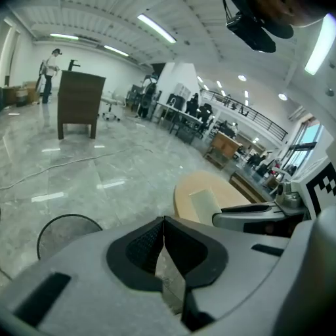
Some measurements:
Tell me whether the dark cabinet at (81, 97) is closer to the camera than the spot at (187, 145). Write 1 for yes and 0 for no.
1
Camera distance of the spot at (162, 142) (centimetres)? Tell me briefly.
From the viewpoint of this photo, the spot at (162, 142) is 205.0 cm away.
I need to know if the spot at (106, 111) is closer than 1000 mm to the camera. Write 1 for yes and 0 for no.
0
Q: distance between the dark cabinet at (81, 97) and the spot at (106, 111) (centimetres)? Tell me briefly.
distance from the dark cabinet at (81, 97) to the spot at (106, 111) is roughly 170.0 cm
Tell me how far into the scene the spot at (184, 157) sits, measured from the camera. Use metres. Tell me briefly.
The spot at (184, 157) is at a depth of 1.874 m.
